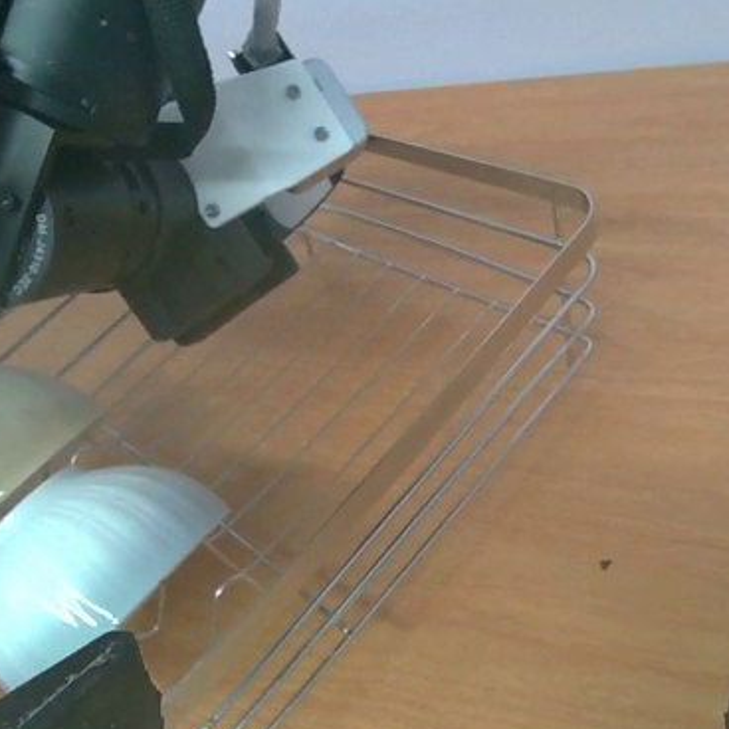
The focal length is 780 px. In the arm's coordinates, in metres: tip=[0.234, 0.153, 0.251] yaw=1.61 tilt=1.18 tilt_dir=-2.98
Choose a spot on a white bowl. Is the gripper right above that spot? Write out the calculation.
White bowl: pixel (90, 541)
Where the gripper would land: below the image
Gap right in the image ≈ -0.182 m
Gap up in the image ≈ 0.118 m
Image right, in the arm's axes = (cos(yaw), sin(yaw)) = (cos(1.61), sin(1.61)) = (-0.039, 0.999)
Image up, in the arm's axes = (-sin(yaw), cos(yaw)) = (-0.999, -0.039)
Move = gap right · image right + gap up · image up = -0.182 · (-0.039, 0.999) + 0.118 · (-0.999, -0.039) = (-0.111, -0.186) m
Target = tip + move = (0.234, 0.153) + (-0.111, -0.186) = (0.123, -0.033) m
Length of the move = √((-0.111)² + (-0.186)²) = 0.217 m
Lined up (within 0.02 m)? 0.217 ≥ 0.02, so no
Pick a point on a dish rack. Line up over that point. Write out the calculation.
Dish rack: pixel (349, 413)
Where the gripper would land: below the image
Gap right in the image ≈ -0.133 m
Gap up in the image ≈ 0.264 m
Image right, in the arm's axes = (cos(yaw), sin(yaw)) = (cos(1.61), sin(1.61)) = (-0.039, 0.999)
Image up, in the arm's axes = (-sin(yaw), cos(yaw)) = (-0.999, -0.039)
Move = gap right · image right + gap up · image up = -0.133 · (-0.039, 0.999) + 0.264 · (-0.999, -0.039) = (-0.259, -0.143) m
Target = tip + move = (0.234, 0.153) + (-0.259, -0.143) = (-0.025, 0.010) m
Length of the move = √((-0.259)² + (-0.143)²) = 0.296 m
Lined up to begin with (within 0.02 m)? 0.296 ≥ 0.02, so no
